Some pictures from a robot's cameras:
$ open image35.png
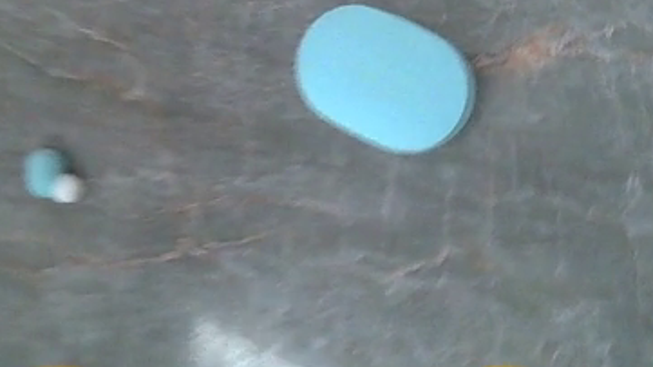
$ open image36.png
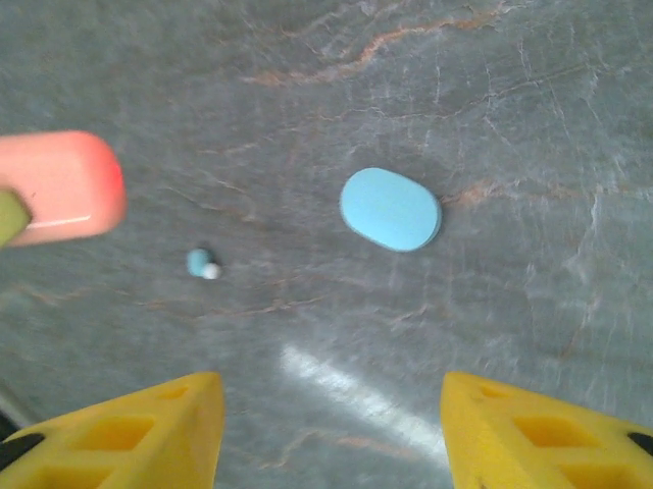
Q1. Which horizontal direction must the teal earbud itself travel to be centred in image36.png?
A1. right

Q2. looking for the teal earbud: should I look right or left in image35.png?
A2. left

